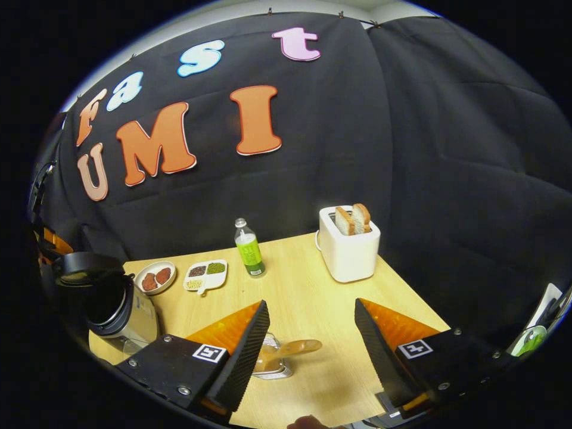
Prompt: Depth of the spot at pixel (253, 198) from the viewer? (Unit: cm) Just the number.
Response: 71.4

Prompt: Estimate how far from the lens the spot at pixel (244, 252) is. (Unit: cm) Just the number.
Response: 50.8

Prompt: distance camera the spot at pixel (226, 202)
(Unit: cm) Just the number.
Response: 70.8

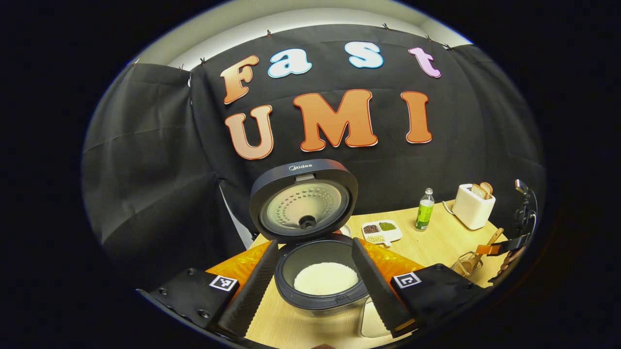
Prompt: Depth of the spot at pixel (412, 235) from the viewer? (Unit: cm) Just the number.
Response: 49.9

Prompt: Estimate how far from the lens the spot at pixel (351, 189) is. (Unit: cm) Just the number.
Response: 29.9

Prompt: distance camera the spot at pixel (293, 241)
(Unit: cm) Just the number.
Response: 37.1

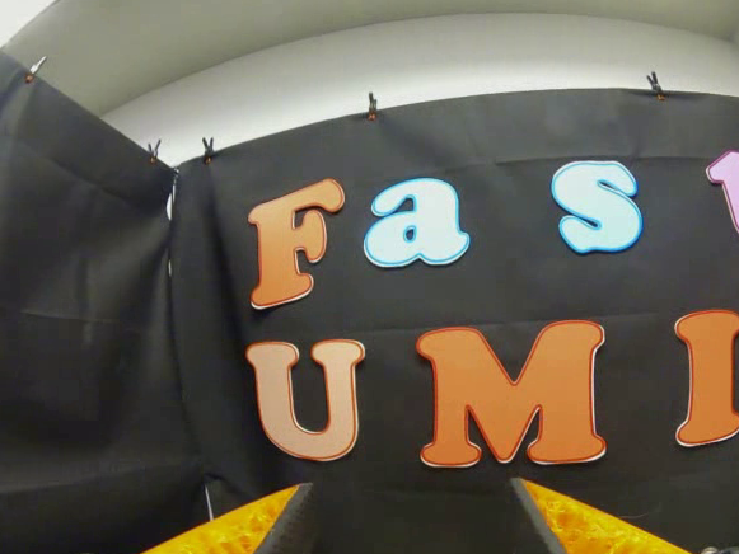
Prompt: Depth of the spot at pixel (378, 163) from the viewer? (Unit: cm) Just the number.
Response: 97.3

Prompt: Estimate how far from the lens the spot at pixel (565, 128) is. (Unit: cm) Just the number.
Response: 81.7

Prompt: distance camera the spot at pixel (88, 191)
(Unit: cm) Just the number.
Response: 83.1

